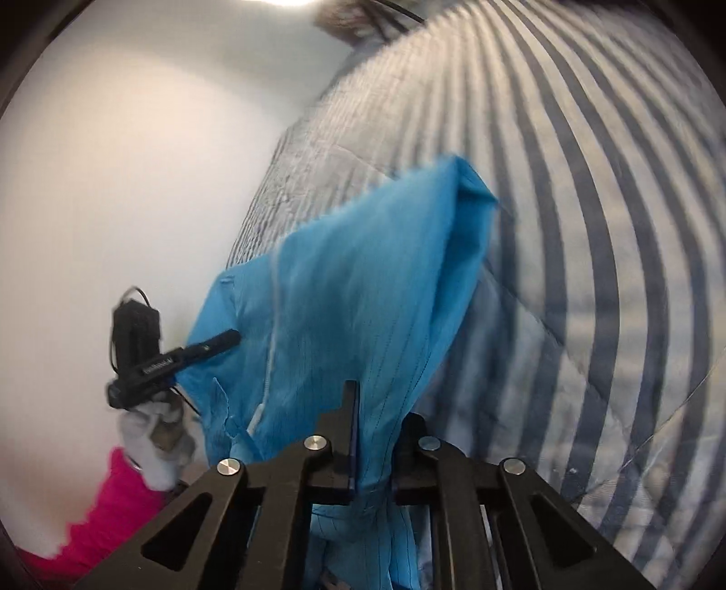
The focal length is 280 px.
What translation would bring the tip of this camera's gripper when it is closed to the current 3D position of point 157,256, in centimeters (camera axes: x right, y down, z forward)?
(-43.9, -14.2, 32.0)

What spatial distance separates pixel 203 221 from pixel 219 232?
0.151ft

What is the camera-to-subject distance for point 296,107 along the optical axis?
608 millimetres

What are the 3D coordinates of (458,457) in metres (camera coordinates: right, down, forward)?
(0.028, 0.046, 0.072)

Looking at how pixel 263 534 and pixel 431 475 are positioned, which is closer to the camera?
pixel 263 534

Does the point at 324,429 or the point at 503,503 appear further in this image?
the point at 324,429

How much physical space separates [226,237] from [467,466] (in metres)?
0.62

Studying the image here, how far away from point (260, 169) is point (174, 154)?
22.2 cm

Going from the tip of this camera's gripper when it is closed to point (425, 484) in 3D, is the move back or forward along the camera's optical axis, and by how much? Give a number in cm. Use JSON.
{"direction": "back", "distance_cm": 6.2}

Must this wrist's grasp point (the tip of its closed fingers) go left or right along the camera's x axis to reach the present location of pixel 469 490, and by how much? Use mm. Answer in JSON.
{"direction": "right", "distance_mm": 26}

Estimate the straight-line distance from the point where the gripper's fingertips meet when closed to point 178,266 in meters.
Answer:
0.55

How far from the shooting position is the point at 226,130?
50.5cm

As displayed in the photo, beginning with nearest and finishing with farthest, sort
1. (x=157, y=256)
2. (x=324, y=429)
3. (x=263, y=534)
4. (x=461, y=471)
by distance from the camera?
(x=263, y=534)
(x=461, y=471)
(x=324, y=429)
(x=157, y=256)

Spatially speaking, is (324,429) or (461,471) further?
(324,429)

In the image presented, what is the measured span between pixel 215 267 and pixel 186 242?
9.1cm

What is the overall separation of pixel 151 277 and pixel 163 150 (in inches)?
11.48

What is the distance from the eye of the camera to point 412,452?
0.265ft

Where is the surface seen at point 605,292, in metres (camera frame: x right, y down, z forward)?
(0.101, -0.006, 0.085)

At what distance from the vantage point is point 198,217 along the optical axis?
1.642 ft

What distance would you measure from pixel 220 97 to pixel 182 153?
0.19 meters

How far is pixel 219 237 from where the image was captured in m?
0.54

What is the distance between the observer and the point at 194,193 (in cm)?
48.7

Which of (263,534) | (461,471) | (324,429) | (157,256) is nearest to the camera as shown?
(263,534)

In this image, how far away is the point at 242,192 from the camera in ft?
1.82

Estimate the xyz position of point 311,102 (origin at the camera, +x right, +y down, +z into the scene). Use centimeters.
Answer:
(-16.3, -59.8, 63.3)

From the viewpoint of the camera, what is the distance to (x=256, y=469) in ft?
0.23

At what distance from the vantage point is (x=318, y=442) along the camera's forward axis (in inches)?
3.16
